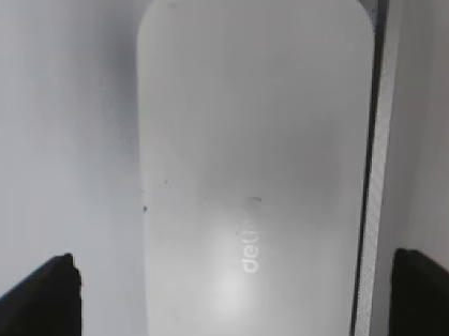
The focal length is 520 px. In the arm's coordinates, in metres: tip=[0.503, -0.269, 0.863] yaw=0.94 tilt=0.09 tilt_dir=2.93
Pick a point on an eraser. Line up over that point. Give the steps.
Eraser: pixel (251, 197)
Where the gripper would land: (235, 216)
Error right in the picture ~ 0.004 m
Error up in the picture ~ 0.006 m
Picture right, in the arm's axes = (cos(yaw), sin(yaw)) = (cos(0.94), sin(0.94)) = (0.590, 0.808)
Picture up, in the arm's axes = (-sin(yaw), cos(yaw)) = (-0.808, 0.590)
Move = error right * picture right + error up * picture up = 0.004 * (0.590, 0.808) + 0.006 * (-0.808, 0.590) = (-0.002, 0.007) m
Target = tip + move = (0.503, -0.269) + (-0.002, 0.007) = (0.501, -0.262) m
Distance to move = sqrt((-0.002)**2 + 0.007**2) = 0.007 m
Lined up before the move (within 0.02 m)? 0.007 < 0.02, so yes
